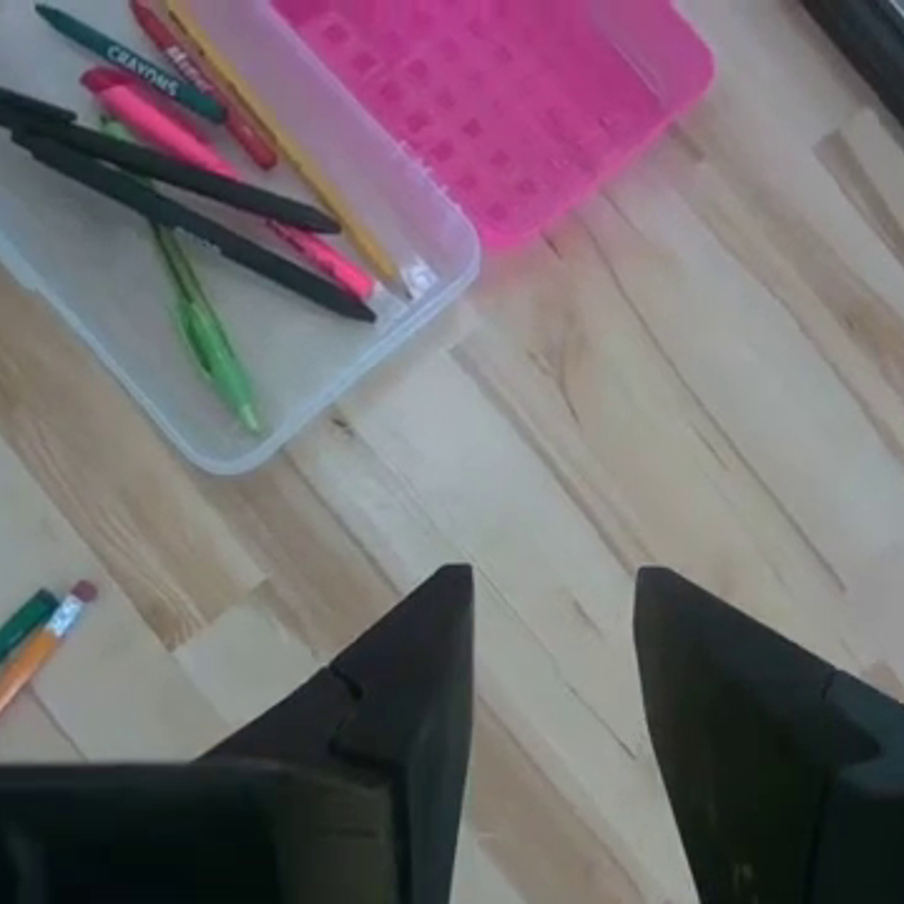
Q1. Which sits closer to the frame's right border: the yellow pencil @ x=222, y=71 or the orange pencil @ x=38, y=649?
A1. the yellow pencil

Q2. Taking x as the pixel column, increasing rightward, which object would argmin over x return: the orange pencil @ x=38, y=649 or the yellow pencil @ x=222, y=71?
A2. the orange pencil

Q3. Measured horizontally, which side edge of the photo is a shorter distance from the green pen @ x=202, y=327: right or left?
A3. left

